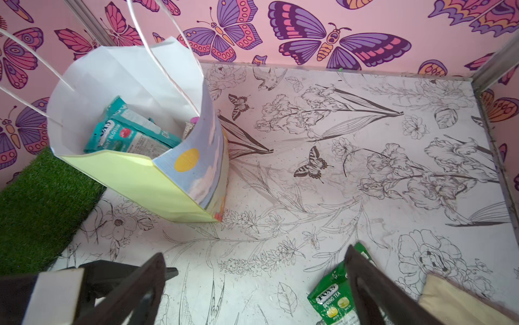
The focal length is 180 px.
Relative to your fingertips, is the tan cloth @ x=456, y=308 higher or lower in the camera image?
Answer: The tan cloth @ x=456, y=308 is lower in the camera image.
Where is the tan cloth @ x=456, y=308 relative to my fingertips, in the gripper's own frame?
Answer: Using the gripper's own axes, the move from the fingertips to the tan cloth @ x=456, y=308 is 31.7 centimetres to the right, 23.7 centimetres down and 10.0 centimetres forward.
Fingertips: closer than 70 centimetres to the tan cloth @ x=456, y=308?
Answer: yes
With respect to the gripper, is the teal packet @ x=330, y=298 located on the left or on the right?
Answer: right
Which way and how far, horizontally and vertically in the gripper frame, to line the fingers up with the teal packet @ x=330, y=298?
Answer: Shift 12.4 centimetres to the right and 23.8 centimetres down.
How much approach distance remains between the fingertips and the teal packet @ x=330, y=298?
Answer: Close to 11.2 centimetres.
